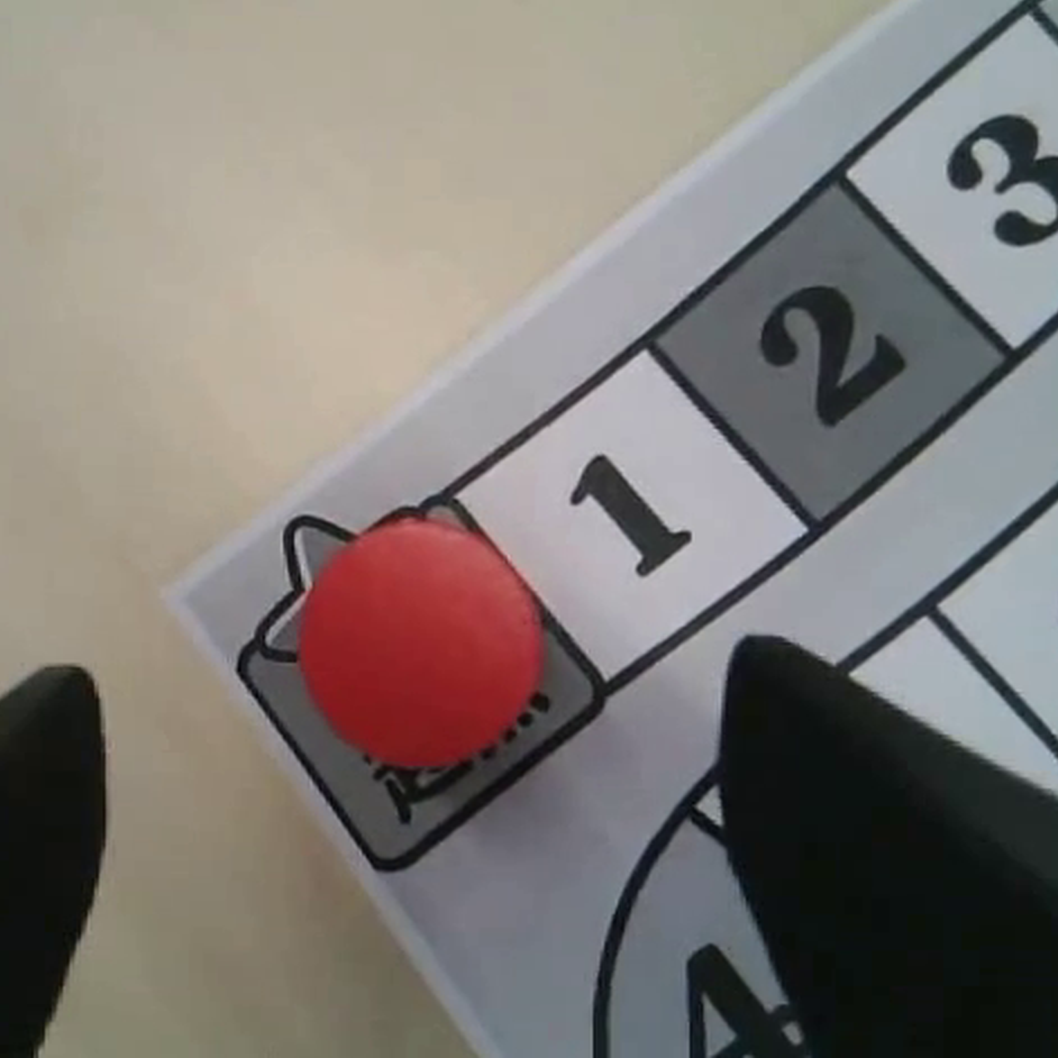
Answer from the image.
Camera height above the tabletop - 21 centimeters.
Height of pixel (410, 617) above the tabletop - 6 centimeters.
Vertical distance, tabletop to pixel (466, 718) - 6 centimeters.
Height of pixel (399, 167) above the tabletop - 0 centimeters.
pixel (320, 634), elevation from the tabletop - 6 centimeters.
